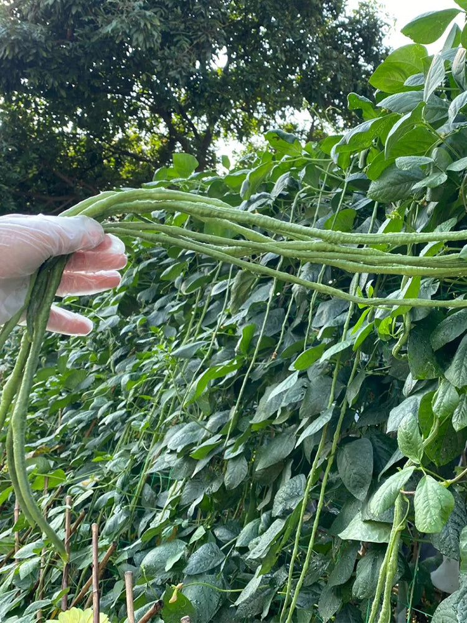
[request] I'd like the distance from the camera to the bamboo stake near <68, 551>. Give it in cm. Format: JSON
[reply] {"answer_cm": 194.4}
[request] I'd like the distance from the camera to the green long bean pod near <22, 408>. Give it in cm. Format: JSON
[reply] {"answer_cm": 99.2}
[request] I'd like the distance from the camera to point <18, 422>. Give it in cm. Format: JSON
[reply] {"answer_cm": 99.1}
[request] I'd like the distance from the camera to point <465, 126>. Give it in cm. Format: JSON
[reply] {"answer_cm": 127.9}
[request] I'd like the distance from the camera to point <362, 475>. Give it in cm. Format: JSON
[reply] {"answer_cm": 132.5}
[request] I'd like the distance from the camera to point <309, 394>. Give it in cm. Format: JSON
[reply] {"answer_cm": 144.5}
